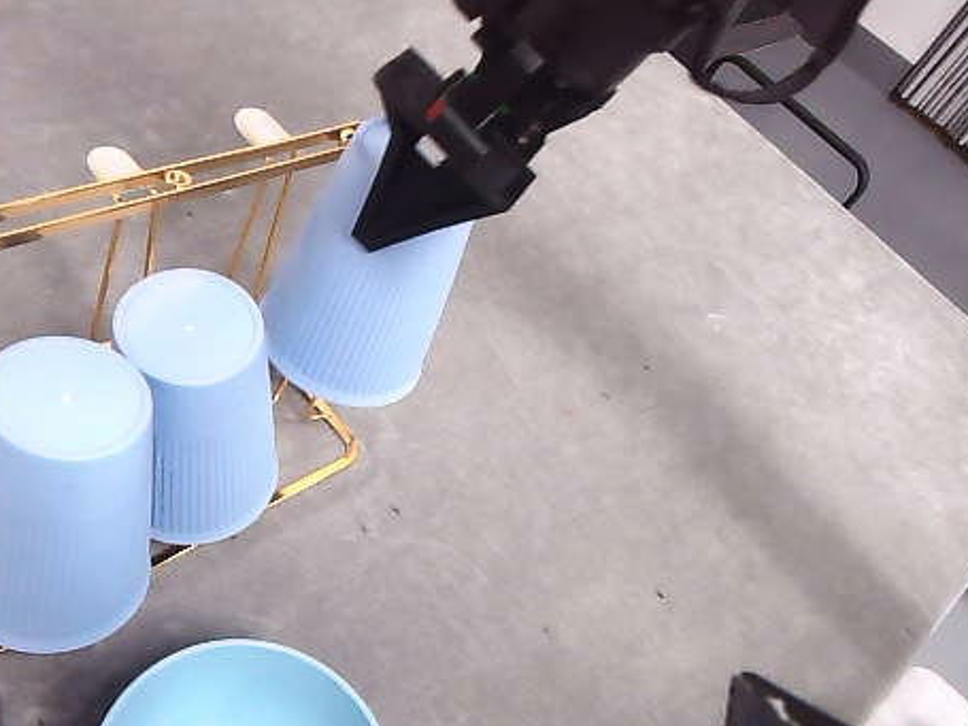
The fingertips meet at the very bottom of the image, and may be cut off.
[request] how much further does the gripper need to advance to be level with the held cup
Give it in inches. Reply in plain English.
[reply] The fingertips would draw level with the held cup after a forward move of 12.0 inches.
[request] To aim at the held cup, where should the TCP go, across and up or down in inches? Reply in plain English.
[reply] Depth aside, aligning with the held cup needs a move of 0.1 inches to the left and 0.0 inches up.
